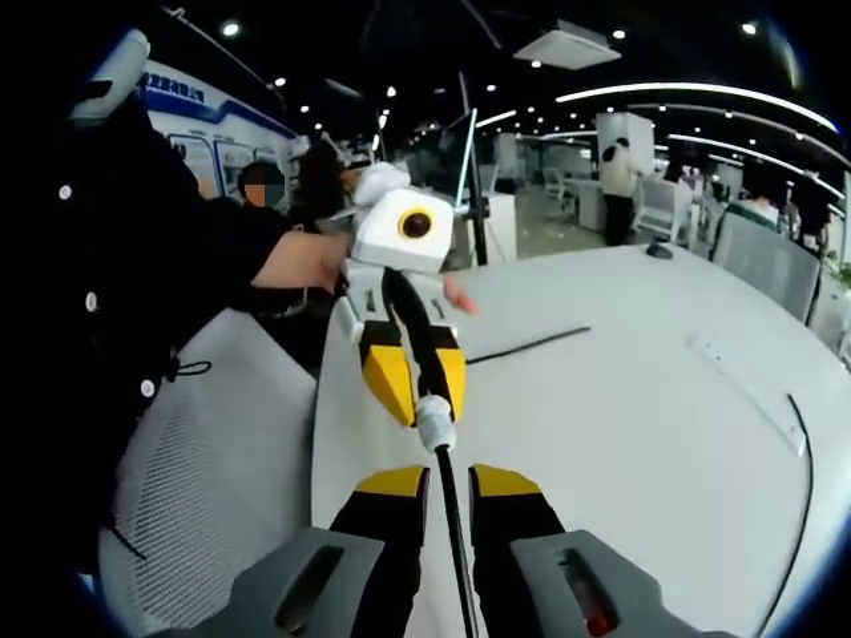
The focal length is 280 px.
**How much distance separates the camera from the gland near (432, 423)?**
I'd estimate 13.8 cm.

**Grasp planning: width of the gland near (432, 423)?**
2.0 cm wide.

